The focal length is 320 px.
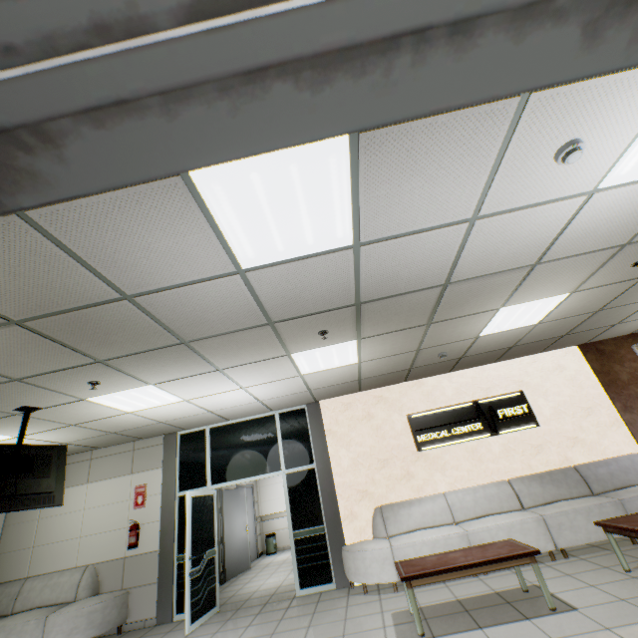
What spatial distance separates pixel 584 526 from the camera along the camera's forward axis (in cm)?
487

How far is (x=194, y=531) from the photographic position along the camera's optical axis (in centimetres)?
570

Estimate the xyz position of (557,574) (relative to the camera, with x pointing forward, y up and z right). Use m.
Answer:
(4.28, -3.43, 3.20)

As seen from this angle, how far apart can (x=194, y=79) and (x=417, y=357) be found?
5.66 m

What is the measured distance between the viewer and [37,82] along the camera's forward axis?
15.9 inches

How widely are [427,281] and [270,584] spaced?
287 inches

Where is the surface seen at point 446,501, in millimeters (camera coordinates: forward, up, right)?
(5809, -3331, 2314)

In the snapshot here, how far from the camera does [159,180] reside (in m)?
1.86

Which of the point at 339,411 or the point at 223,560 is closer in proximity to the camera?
the point at 339,411

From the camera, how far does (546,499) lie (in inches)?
219

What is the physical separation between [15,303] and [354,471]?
5911mm

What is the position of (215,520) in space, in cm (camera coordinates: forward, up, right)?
(638, -404, -206)

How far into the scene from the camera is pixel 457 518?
5.61 metres

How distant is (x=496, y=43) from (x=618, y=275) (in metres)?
5.22

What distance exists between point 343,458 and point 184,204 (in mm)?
5924

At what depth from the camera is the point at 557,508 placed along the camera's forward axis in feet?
16.7

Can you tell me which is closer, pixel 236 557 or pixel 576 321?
pixel 576 321

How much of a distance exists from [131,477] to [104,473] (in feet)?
2.18

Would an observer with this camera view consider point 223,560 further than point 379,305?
Yes

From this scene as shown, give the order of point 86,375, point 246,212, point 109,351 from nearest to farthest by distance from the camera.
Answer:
point 246,212 < point 109,351 < point 86,375

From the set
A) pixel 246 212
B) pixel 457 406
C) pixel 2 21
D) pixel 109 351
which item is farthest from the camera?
pixel 457 406

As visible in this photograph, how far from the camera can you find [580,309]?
16.6ft

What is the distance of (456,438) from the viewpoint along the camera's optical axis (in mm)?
6418
